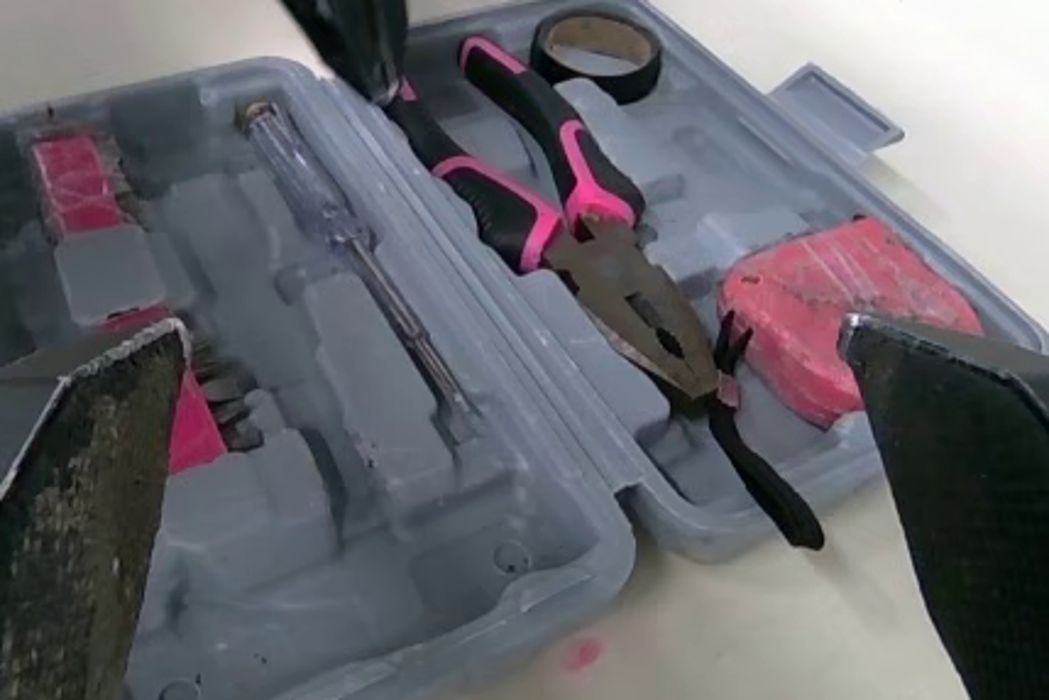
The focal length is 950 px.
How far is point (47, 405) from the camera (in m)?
0.071
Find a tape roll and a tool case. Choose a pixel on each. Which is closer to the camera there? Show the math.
Tape roll: at (578, 45), depth ≈ 32.3 cm
Tool case: at (360, 566), depth ≈ 19.6 cm
Comparison: 19.6 < 32.3
Answer: tool case
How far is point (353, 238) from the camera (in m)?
0.256
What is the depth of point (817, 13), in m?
0.373
